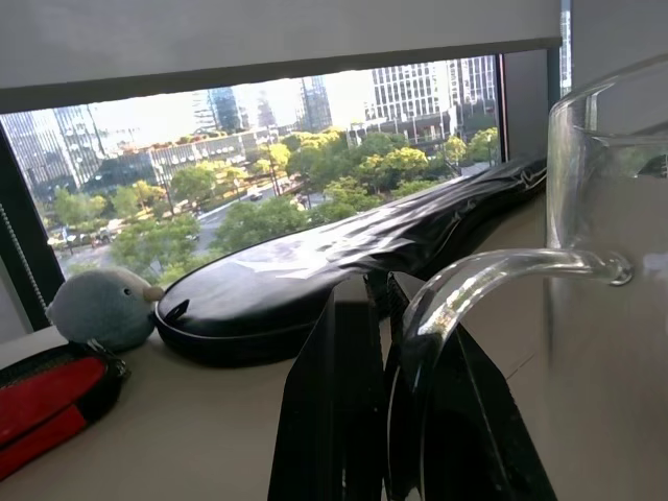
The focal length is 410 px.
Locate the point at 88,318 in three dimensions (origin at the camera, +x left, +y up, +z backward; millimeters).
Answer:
(199, -56, -316)

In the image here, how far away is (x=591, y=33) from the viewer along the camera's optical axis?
34.01 inches

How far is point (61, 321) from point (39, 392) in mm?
66

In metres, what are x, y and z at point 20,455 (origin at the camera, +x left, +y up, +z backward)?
(0.179, -0.116, -0.221)

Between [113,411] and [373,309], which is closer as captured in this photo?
[373,309]

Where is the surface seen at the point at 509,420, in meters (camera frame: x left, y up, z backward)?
(-0.025, -0.026, -0.061)

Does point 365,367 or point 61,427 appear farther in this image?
point 61,427

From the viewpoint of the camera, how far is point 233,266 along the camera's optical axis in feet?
1.36

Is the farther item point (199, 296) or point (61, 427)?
point (199, 296)

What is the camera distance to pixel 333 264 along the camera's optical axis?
1.148 ft

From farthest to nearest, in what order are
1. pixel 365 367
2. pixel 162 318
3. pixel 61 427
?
1. pixel 162 318
2. pixel 61 427
3. pixel 365 367

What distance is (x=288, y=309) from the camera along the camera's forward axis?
0.977 feet

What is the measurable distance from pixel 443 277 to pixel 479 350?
1.5 centimetres

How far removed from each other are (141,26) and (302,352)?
44.6cm

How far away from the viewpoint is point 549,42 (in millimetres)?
883

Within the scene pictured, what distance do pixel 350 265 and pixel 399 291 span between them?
25.8 cm

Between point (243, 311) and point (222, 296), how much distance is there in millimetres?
46

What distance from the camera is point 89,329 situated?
0.32m

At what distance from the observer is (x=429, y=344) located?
6.7 cm

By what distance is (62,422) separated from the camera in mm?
237

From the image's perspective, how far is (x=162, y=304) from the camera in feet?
1.15

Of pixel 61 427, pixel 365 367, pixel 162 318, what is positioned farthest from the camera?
pixel 162 318

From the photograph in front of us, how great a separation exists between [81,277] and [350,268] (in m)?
0.22
